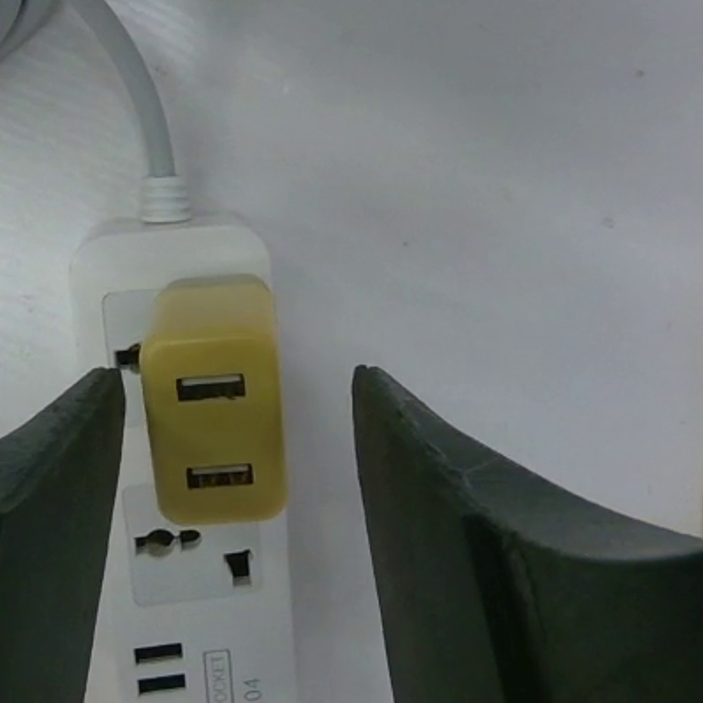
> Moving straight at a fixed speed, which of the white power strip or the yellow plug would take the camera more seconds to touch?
The white power strip.
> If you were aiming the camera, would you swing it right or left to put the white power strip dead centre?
Left.
